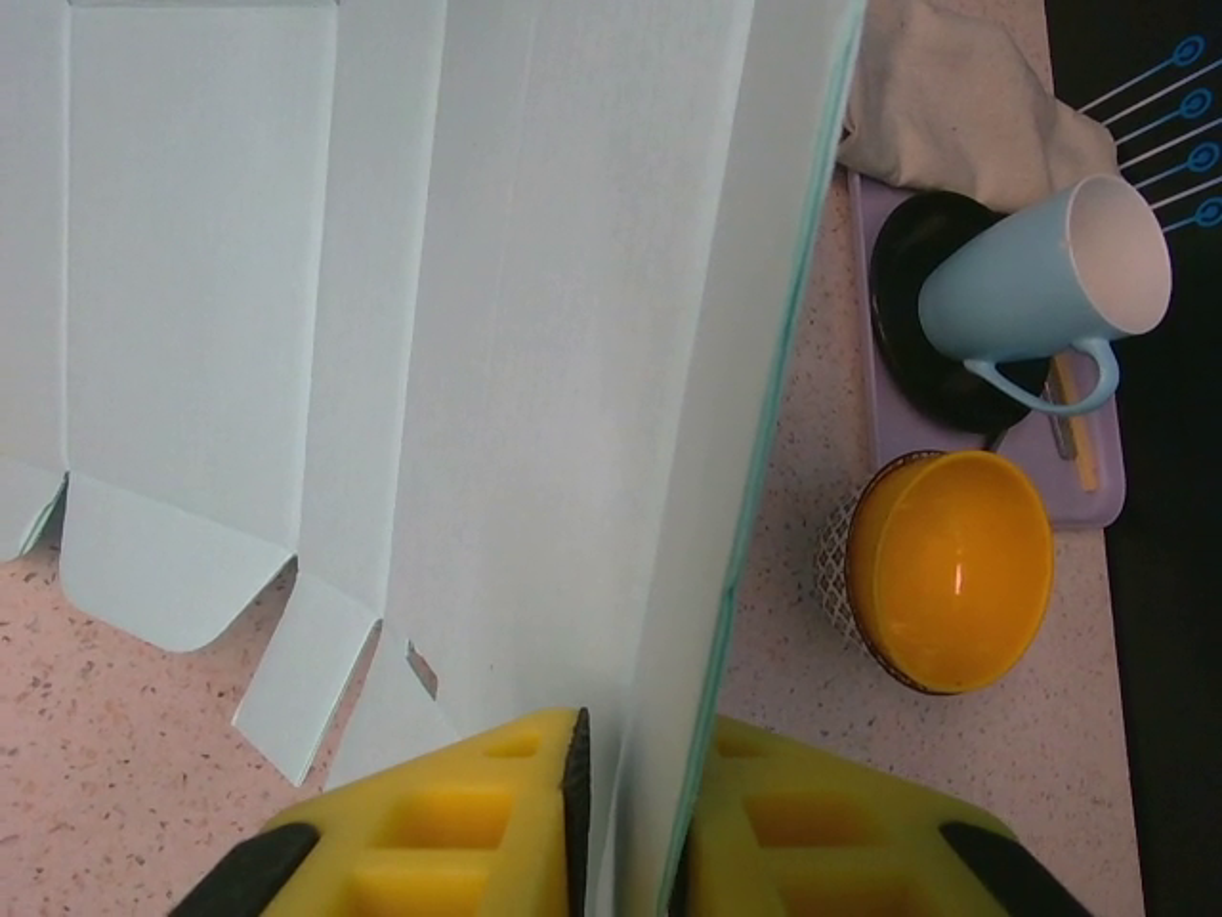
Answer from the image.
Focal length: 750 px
The real width of the mug seen at <1072, 272> is roughly 9 centimetres.
distance from the orange bowl seen at <948, 558> to the mug seen at <1072, 272> is roughly 15 centimetres
Along the camera's viewing axis, the orange bowl is 38 centimetres out.
The range from the camera to the mug seen at <1072, 272> is 35 centimetres.
